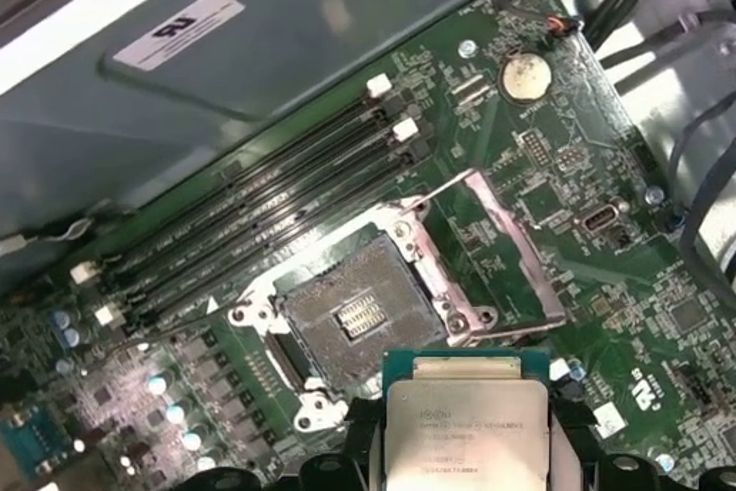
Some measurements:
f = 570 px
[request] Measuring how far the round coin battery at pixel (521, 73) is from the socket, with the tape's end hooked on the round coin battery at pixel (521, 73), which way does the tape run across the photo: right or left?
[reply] left
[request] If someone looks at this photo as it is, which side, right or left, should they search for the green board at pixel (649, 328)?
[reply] right
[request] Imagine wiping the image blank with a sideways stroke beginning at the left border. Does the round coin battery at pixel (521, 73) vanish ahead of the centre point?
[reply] no
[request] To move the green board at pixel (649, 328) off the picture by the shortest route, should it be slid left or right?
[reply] right
